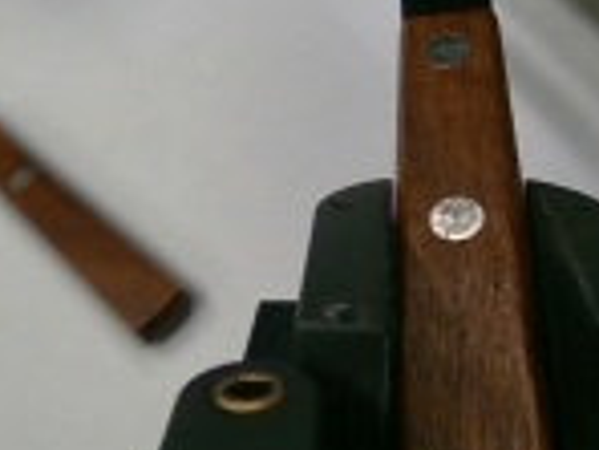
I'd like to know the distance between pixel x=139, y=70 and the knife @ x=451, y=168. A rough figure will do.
0.18 metres

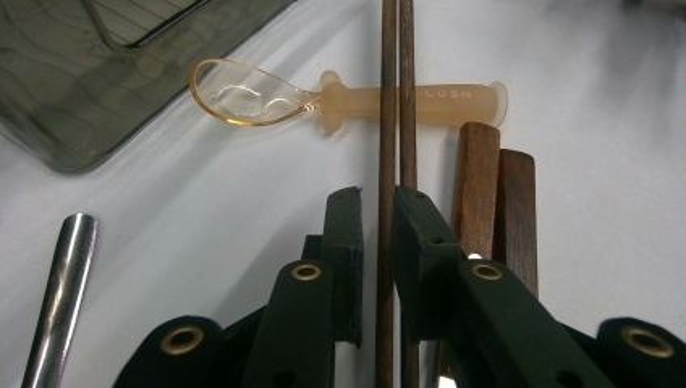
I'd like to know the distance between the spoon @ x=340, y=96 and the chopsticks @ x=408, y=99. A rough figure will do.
0.03 metres

